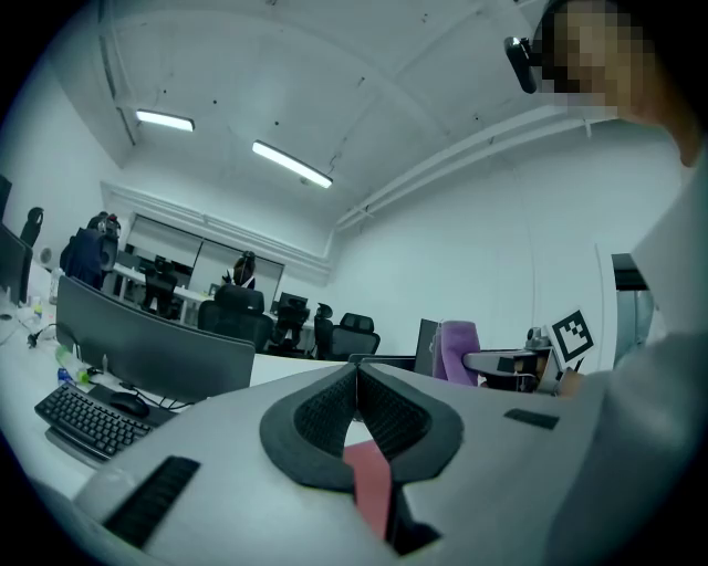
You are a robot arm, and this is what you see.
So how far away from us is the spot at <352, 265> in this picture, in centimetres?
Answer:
About 312.4 cm.
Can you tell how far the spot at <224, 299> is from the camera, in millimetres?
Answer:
About 961 mm.
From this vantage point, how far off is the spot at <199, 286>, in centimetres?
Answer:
About 254.0 cm.
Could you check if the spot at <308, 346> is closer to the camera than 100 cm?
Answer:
No.
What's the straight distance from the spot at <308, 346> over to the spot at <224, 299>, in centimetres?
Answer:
About 260.8 cm.
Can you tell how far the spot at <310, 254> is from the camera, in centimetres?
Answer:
About 307.6 cm.
